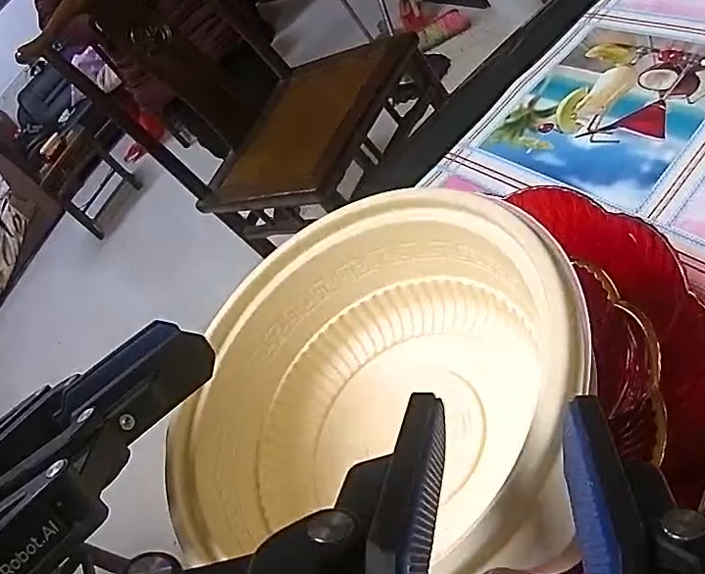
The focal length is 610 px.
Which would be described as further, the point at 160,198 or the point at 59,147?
the point at 59,147

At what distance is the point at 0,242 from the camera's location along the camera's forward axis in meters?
3.932

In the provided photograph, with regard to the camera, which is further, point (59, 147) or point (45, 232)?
point (45, 232)

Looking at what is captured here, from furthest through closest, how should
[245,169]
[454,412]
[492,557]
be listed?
[245,169]
[454,412]
[492,557]

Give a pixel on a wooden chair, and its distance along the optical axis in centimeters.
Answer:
(322, 108), 117.4 centimeters

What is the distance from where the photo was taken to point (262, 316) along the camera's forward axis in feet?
0.762

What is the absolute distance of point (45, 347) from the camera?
2860 millimetres

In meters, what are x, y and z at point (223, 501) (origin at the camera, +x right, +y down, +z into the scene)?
(-0.048, 0.074, 0.199)

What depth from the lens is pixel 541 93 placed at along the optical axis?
0.353 metres

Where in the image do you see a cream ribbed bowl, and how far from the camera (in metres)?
(363, 365), 0.230 metres

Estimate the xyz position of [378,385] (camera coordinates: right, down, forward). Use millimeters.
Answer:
(9, 36, 223)

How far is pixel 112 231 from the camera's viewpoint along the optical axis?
3.114 meters

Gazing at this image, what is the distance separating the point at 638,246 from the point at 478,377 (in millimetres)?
76

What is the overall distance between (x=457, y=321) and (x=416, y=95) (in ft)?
3.587

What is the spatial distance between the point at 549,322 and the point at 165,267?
2403mm

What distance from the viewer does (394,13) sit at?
2.333 meters

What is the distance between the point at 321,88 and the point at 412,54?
21.2 cm

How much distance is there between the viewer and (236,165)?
4.134 feet

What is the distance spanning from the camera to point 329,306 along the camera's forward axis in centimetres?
23.3
